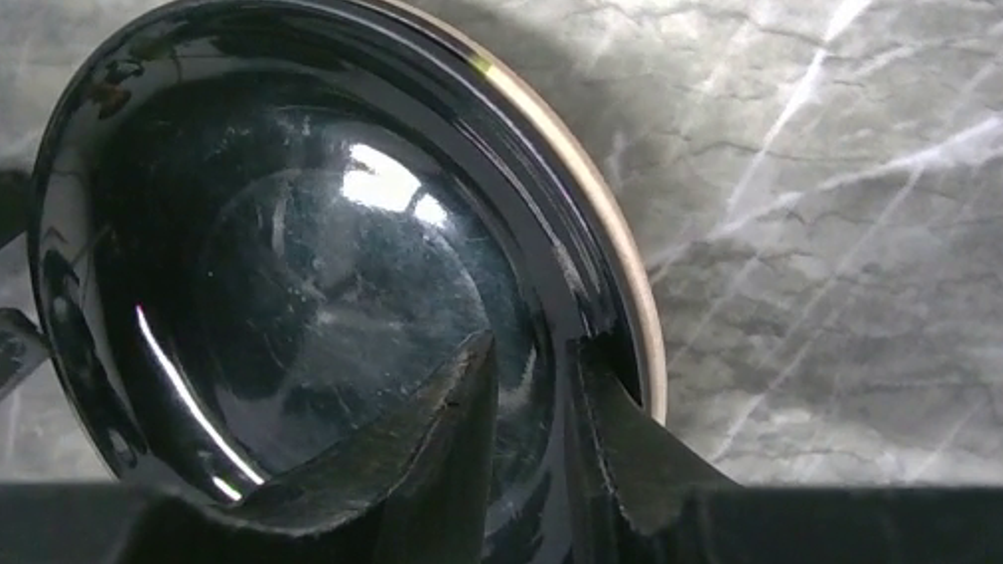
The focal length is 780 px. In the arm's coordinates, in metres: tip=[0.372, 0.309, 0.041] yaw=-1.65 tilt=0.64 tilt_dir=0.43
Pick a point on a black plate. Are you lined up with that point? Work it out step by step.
Black plate: pixel (294, 193)
Going straight down, the gripper lands at: (541, 340)
Error right in the image ≈ -0.059 m
Error up in the image ≈ 0.023 m
Image right, in the arm's axes = (cos(yaw), sin(yaw)) = (cos(-1.65), sin(-1.65)) = (-0.079, -0.997)
Image up, in the arm's axes = (-sin(yaw), cos(yaw)) = (0.997, -0.079)
Move = error right × image right + error up × image up = -0.059 × (-0.079, -0.997) + 0.023 × (0.997, -0.079) = (0.028, 0.057) m
Target = tip + move = (0.372, 0.309) + (0.028, 0.057) = (0.400, 0.366) m
Length of the move = √(0.028² + 0.057²) = 0.064 m
Lined up (within 0.02 m)? 0.064 ≥ 0.02, so no
